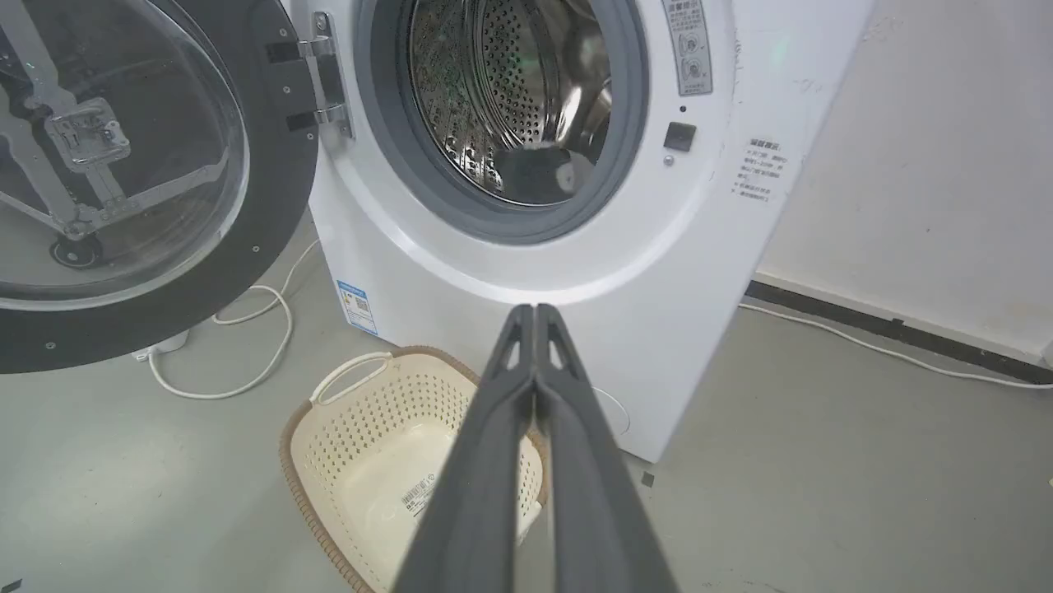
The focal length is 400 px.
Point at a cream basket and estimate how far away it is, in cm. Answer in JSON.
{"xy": [367, 437], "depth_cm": 59.4}
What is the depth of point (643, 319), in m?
0.45
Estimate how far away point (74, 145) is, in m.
0.31
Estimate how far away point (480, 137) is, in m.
0.66
